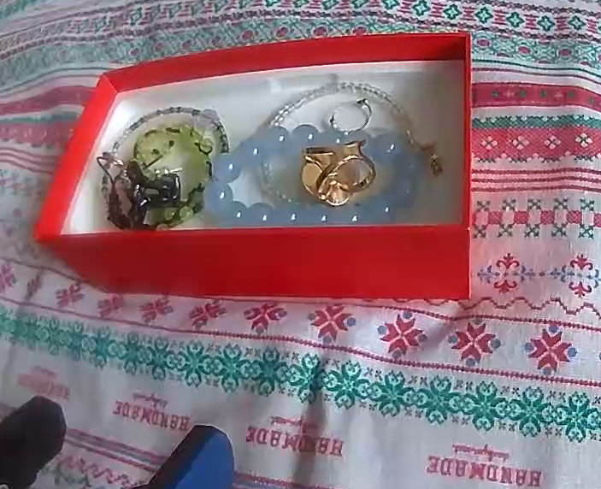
Camera distance of the red box at (x=280, y=262)? Tell me briefly.
About 7.5 in.
Under 20 in from the camera, the surface at (x=344, y=308)? Yes or no?
Yes.
What's the z-distance of the surface at (x=580, y=200) from the camera? Tell me briefly.
Its depth is about 7.6 in.
Please compare the surface at (x=44, y=285) and the surface at (x=491, y=399) and say which is nearer to the camera. Tell me briefly.
Looks like the surface at (x=491, y=399).
From where the camera stands, is the surface at (x=10, y=258) or the surface at (x=127, y=389) closer? Tell me briefly.
The surface at (x=127, y=389), it seems.
Give me the depth of the surface at (x=294, y=167). Tell me briefly.
That's 7.9 in.
Based on this photo, what's the distance between the red box at (x=280, y=262) and the surface at (x=127, y=389)? Tell me briefly.
Around 3.8 in, point to point.
